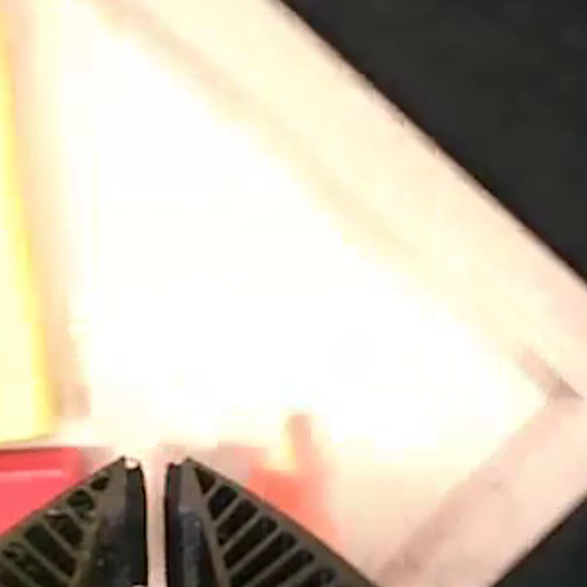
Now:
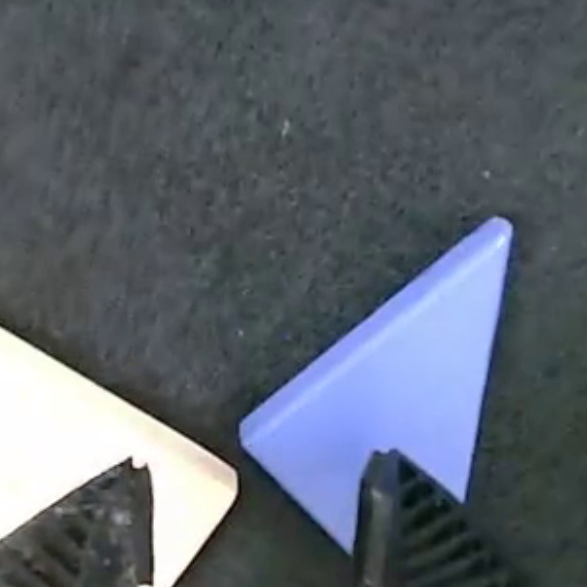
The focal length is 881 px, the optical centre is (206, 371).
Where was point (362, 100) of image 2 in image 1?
out of view
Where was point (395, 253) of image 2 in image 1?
out of view
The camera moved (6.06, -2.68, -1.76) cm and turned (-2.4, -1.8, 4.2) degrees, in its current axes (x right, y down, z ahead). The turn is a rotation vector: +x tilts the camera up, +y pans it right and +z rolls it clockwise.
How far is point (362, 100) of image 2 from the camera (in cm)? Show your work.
Match in image 1: out of view, so can't triangulate
Estimated depth ≈ 12.0 cm
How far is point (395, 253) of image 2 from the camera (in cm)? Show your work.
Match in image 1: out of view, so can't triangulate
Estimated depth ≈ 12.8 cm
